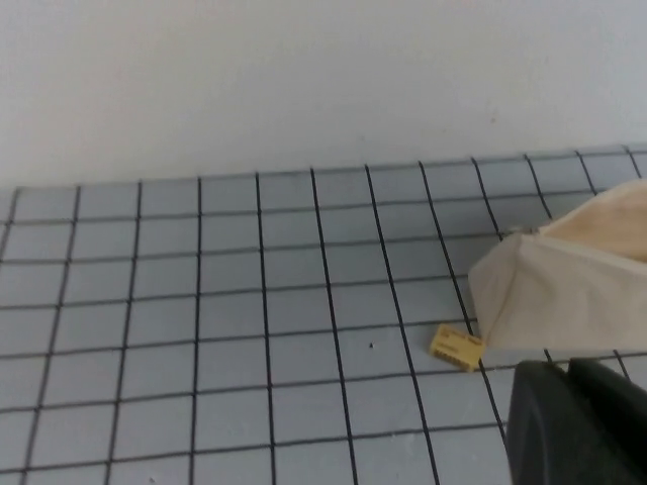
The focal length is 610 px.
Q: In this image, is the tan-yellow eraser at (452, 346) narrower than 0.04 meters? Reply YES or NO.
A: YES
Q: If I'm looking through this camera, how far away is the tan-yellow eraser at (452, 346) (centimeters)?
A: The tan-yellow eraser at (452, 346) sits about 44.1 centimeters away.
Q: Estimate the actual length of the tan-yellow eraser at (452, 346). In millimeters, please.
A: I'd put the tan-yellow eraser at (452, 346) at 34 millimeters.
